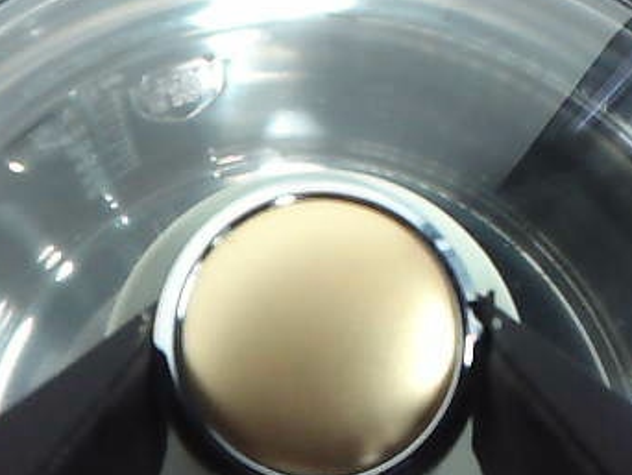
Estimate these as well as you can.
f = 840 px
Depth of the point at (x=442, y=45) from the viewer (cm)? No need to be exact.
21

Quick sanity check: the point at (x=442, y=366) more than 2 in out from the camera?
yes

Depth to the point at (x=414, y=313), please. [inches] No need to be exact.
4

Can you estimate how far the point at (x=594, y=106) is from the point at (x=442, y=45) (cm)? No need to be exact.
4

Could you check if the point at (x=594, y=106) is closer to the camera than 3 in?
no

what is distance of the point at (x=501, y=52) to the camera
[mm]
206

